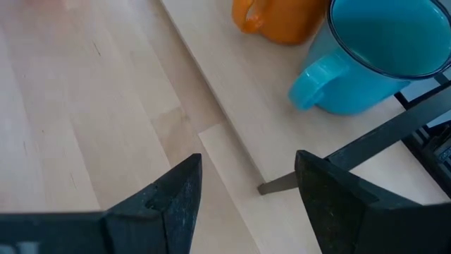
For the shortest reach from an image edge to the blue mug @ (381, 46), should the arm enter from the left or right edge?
right
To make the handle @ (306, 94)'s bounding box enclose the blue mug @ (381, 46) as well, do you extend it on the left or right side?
right
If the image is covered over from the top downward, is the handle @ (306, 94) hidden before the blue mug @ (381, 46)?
no
